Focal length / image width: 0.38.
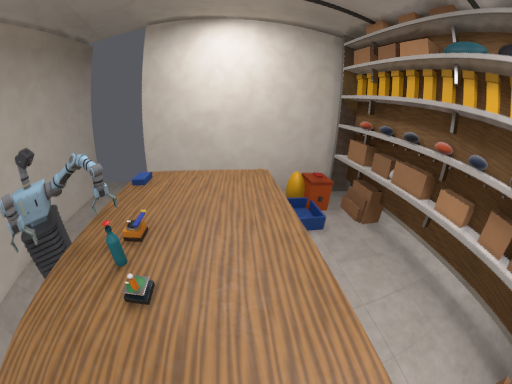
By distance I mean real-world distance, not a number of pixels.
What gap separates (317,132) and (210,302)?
328.4cm

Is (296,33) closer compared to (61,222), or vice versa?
(61,222)

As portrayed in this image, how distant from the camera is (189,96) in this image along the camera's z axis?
272.6 cm

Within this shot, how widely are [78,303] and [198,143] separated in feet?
9.50

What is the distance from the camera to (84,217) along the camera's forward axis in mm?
2317

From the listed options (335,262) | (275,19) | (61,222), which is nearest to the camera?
(61,222)

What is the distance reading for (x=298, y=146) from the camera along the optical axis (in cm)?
334.5

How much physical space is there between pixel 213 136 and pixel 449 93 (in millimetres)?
3286

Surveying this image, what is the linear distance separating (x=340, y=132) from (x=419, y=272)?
2.50 meters

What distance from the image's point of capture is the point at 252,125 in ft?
10.11

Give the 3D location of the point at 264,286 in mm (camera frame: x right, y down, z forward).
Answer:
(35, 387, 737)

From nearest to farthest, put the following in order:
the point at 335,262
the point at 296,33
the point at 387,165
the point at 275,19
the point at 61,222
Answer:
the point at 61,222 → the point at 335,262 → the point at 387,165 → the point at 275,19 → the point at 296,33

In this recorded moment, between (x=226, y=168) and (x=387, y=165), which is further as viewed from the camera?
(x=226, y=168)

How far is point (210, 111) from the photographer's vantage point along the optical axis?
9.466ft

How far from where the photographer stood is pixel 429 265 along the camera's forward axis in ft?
5.58

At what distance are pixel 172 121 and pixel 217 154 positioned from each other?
0.95m

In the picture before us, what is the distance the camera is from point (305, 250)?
0.95m

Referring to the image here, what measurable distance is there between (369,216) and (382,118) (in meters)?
1.49

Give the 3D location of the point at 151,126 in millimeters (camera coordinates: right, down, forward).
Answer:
(-1739, -1090, 2811)

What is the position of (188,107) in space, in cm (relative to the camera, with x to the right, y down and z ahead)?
(-107.8, -134.9, 279.8)

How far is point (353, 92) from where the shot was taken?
9.067ft

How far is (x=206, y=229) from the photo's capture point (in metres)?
1.08

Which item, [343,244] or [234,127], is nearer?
[343,244]
